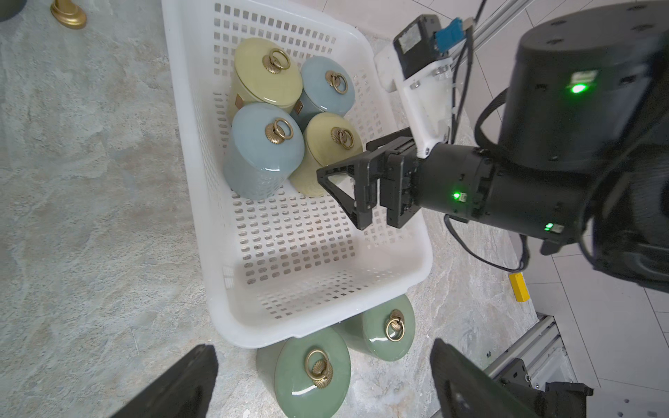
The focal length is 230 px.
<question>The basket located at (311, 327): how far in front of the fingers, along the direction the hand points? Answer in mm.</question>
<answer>81</answer>
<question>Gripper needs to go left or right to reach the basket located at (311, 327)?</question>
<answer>left</answer>
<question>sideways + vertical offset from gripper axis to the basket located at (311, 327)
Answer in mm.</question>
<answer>13 left, 87 down</answer>
